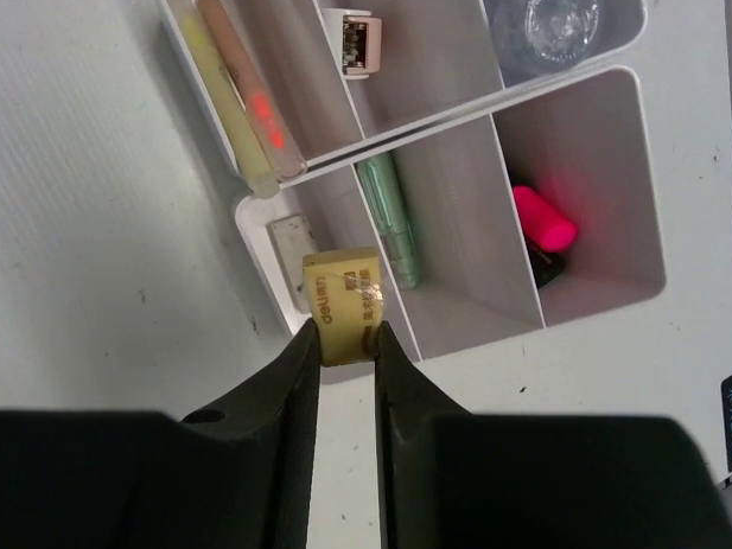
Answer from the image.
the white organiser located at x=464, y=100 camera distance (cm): 18.6
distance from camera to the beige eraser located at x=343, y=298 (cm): 13.7
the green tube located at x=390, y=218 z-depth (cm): 26.6
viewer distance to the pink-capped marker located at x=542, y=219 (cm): 21.4
